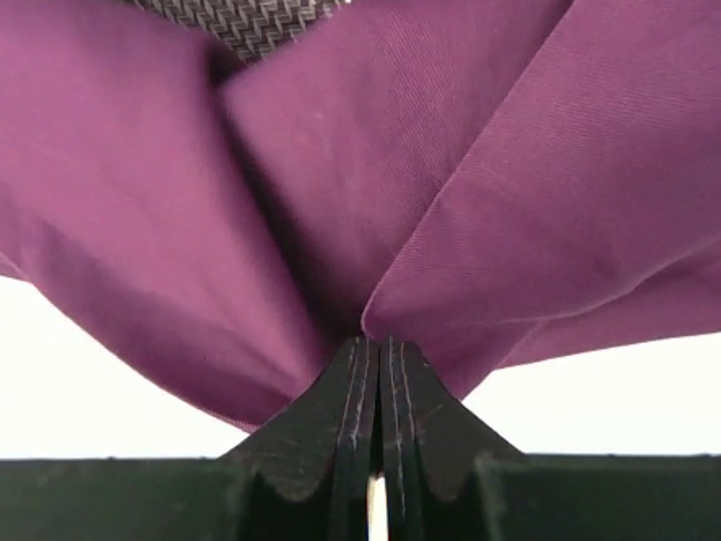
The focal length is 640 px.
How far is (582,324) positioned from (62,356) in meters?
0.32

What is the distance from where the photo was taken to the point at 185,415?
14.16 inches

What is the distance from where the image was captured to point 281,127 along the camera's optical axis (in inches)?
7.07

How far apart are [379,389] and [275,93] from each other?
9.9 centimetres

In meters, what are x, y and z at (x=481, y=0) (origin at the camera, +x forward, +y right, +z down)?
(0.157, 0.030, -0.067)

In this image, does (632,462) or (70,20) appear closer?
(632,462)

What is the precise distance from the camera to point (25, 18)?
7.60 inches

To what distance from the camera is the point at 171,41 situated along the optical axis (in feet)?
0.61

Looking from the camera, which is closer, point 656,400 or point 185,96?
point 185,96

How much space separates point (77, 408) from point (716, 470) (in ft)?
1.42

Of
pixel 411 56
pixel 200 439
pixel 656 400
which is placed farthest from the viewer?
pixel 200 439

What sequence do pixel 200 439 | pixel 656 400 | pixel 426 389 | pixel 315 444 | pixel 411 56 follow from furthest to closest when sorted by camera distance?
pixel 200 439 > pixel 656 400 > pixel 411 56 > pixel 426 389 > pixel 315 444

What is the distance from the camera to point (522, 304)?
149mm

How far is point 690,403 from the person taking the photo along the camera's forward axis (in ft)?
0.74

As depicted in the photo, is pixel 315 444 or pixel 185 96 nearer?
pixel 315 444

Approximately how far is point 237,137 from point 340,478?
132 mm

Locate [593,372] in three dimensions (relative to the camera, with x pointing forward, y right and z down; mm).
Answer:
(237, 87, 38)

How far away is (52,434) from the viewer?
0.44 metres

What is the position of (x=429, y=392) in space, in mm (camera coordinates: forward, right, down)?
(103, 11, 20)

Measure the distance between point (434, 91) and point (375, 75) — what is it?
0.02 m

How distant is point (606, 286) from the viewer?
0.507ft

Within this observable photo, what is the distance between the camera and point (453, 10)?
0.526 ft

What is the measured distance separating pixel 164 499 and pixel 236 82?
17.1cm
